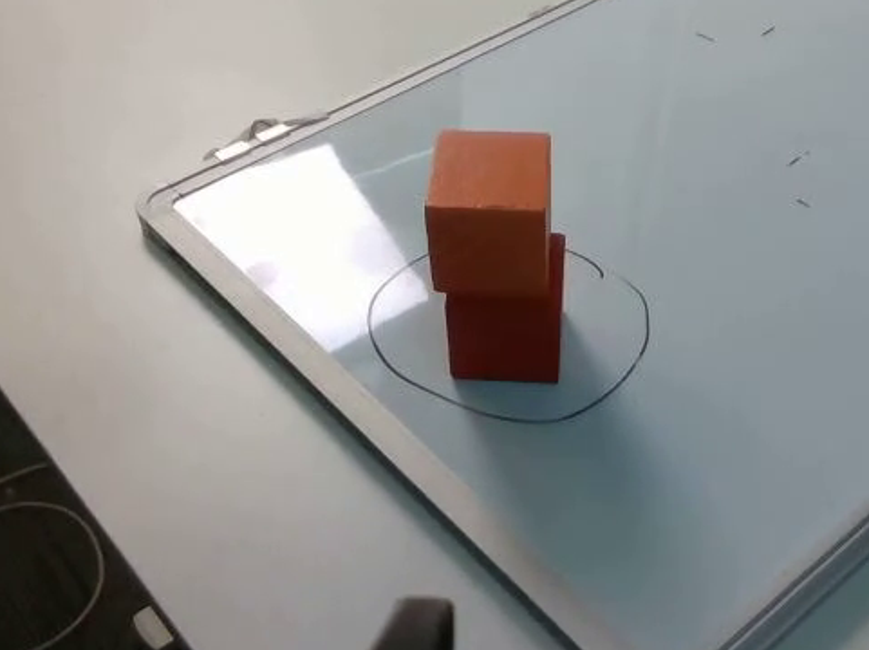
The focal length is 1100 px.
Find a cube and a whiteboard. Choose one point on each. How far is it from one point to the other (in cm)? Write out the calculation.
Cube: at (486, 206), depth ≈ 43.2 cm
Whiteboard: at (812, 118), depth ≈ 63.7 cm
Offset in the image plane ≈ 20.3 cm
Depth offset = 63.7 − 43.2 = 20.5 cm
Straight-line distance = √(offset in the image plane² + depth offset²) = √(20.3² + 20.5²) = 28.9 cm
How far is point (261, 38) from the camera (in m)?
0.709
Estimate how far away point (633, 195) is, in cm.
59.1
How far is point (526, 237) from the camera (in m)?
0.439
